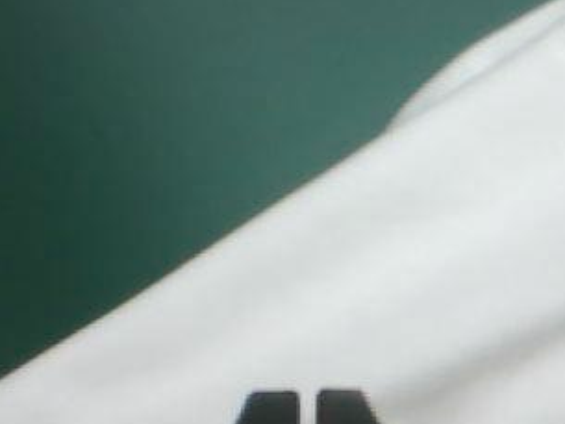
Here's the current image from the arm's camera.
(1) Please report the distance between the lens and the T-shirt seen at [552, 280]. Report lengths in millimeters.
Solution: 242
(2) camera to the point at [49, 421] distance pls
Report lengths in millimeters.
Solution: 250
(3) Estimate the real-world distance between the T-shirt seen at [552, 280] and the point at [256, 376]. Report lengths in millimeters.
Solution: 83
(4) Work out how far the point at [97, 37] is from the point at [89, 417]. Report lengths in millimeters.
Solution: 109
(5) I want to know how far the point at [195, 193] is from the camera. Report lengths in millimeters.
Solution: 261
